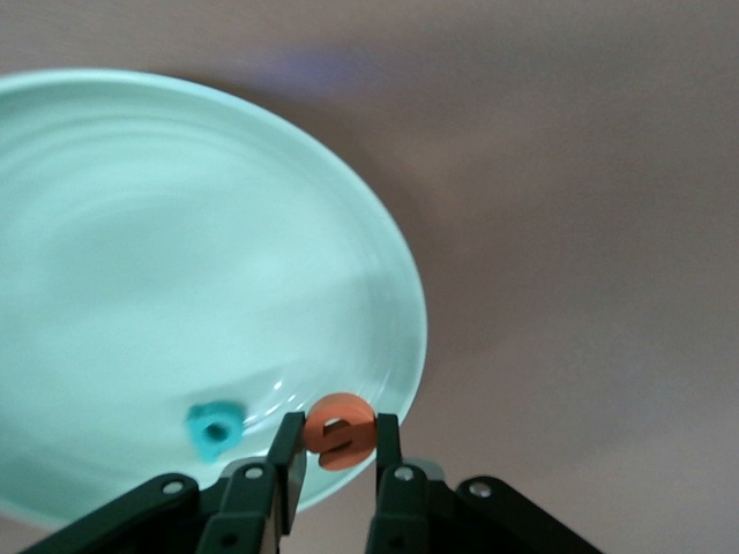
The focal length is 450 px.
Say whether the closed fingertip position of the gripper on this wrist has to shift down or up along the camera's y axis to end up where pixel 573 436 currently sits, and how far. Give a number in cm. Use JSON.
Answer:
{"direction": "down", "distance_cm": 2.8}

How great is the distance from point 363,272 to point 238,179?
0.191 ft

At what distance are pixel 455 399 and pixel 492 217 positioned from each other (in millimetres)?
95

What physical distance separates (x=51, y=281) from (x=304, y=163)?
106 millimetres

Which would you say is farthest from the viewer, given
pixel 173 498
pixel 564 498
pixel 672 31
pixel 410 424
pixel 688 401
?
pixel 564 498

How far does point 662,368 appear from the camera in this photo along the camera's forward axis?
0.233m

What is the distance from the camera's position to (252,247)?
17.1 centimetres

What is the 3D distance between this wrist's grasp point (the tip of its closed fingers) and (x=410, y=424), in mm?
71

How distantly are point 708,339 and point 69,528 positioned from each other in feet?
0.901

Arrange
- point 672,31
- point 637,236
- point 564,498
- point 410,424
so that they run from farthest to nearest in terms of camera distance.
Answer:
point 564,498 > point 410,424 > point 637,236 > point 672,31

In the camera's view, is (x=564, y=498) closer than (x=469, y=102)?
No

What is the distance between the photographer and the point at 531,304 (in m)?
0.203

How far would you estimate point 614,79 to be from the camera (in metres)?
0.164

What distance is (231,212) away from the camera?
164mm

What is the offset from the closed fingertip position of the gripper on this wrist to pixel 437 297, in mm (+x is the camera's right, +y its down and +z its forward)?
(39, -52, 31)

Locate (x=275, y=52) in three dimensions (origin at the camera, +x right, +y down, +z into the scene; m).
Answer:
(-0.032, -0.074, 0.145)

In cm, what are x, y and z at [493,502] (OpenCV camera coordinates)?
(2.8, 5.2, 10.4)

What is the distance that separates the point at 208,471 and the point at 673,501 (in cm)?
28.9

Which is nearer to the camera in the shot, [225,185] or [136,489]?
[136,489]

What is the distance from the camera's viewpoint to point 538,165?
17.5cm

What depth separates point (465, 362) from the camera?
21.3 centimetres

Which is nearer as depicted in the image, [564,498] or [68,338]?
[68,338]

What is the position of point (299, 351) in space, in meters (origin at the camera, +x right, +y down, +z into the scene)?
(-0.032, 0.032, 0.194)

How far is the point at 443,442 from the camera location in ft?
0.772

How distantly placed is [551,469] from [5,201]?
287mm

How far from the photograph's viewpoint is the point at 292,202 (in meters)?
0.164

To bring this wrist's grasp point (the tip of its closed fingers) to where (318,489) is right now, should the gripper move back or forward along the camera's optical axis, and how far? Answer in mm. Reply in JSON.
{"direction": "forward", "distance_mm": 43}
